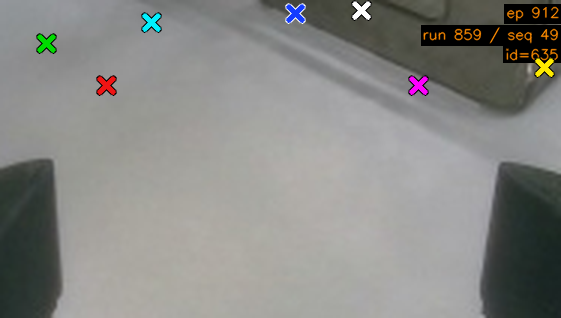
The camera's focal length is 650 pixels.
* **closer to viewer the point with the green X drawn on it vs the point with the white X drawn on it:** The point with the white X drawn on it.
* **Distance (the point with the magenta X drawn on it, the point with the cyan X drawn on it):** 145 mm.
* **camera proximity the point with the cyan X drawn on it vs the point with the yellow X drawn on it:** The point with the yellow X drawn on it.
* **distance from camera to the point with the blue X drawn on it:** 328 mm.
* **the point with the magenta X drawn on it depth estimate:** 289 mm.
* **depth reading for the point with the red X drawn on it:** 309 mm.
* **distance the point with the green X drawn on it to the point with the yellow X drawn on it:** 241 mm.
